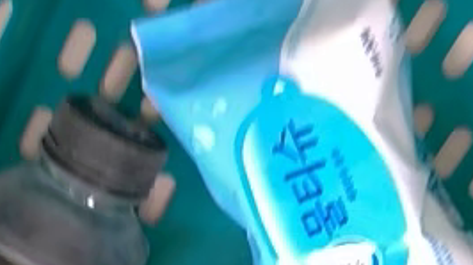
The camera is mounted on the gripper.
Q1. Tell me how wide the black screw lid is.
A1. 37 mm or so.

